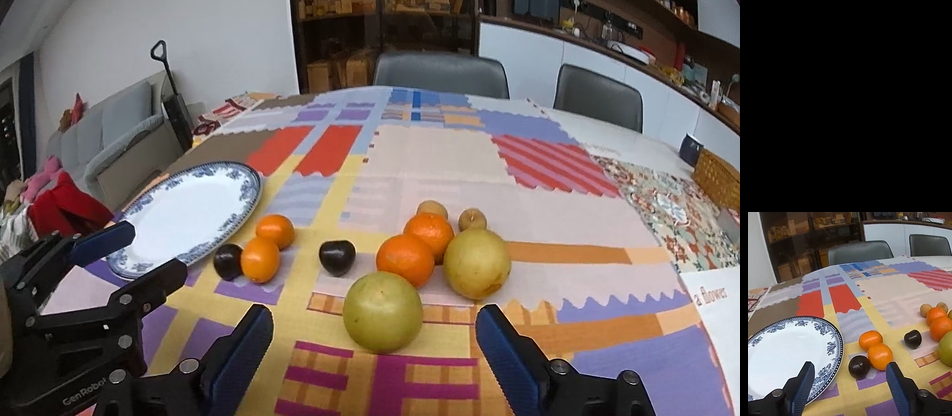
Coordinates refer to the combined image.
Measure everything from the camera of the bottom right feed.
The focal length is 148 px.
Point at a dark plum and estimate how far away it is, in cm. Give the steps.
Pixel: (859, 366)
Endpoints: (853, 377), (865, 356)
Size in the image = sqrt((865 - 853)^2 + (377 - 356)^2) = 24 px
Actual size ≈ 3.0 cm
Distance from the camera = focal length * actual size / size in the image = 148 * 3.0 / 24 = 18.5 cm
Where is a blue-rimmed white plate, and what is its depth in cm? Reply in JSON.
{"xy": [780, 351], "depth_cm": 24.0}
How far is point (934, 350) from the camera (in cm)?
19.9
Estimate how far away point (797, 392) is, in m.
0.08
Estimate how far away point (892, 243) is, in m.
1.13
